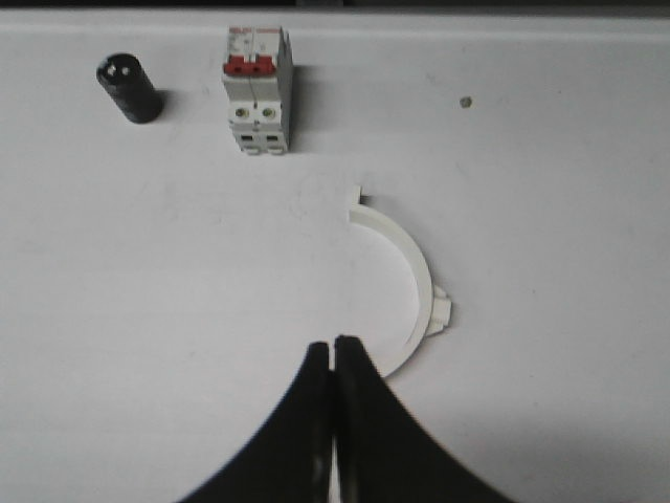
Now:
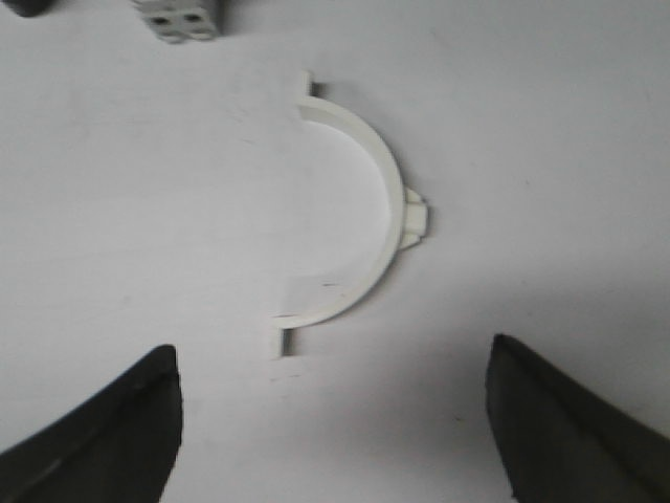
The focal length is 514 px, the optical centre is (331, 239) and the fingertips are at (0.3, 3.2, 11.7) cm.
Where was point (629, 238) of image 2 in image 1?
[621, 346]
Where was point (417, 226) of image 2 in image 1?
[442, 317]
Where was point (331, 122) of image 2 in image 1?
[374, 226]
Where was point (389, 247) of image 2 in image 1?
[418, 333]
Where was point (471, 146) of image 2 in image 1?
[489, 255]
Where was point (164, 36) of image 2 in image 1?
[246, 148]
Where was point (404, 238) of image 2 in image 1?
[430, 326]
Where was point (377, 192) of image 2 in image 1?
[408, 286]
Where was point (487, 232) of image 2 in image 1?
[501, 328]
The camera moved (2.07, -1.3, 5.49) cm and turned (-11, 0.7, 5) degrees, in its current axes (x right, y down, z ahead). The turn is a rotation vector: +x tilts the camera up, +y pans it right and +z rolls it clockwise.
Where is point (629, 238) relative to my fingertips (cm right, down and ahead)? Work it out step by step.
In image 1: (621, 346)
Lens distortion: small, but the parallax is too slight for a reliable depth
Estimated depth: about 27.0 cm
Right of the camera: about 15.5 cm
Down from the camera: about -0.1 cm
Offset = (right, down, depth) - fingertips = (15.5, -0.1, 27.0) - (0.3, 3.2, 11.7) = (15.2, -3.3, 15.3) cm
Is that point where the fingertips would close? no
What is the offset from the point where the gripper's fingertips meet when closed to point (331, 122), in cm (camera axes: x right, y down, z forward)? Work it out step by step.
In image 1: (374, 226)
Lens distortion: small
Corrected for the turn = (374, 226) rotated by (11, -0.7, -5) degrees = (363, 122)
Parallax in x = 363 - 331 = 32 px
Pixels from centre = 363 - 331 = 32 px
Depth = (focal length * move right - pixels from centre * move ahead) / parallax = (514 * 2.07 - 32 * 5.49) / 32 = (1063.98 - 175.68) / 32 = 888.3 / 32 = 27.8 cm
Right of the camera = (x - centre x) * depth / focal length = (331 - 331) * 27.8 / 514 = 0.0 cm
Down from the camera = (y - centre y) * depth / focal length = (122 - 239) * 27.8 / 514 = -6.3 cm
Offset = (right, down, depth) - fingertips = (0.0, -6.3, 27.8) - (0.3, 3.2, 11.7) = (-0.3, -9.5, 16.1) cm
Is that point where the fingertips would close? no
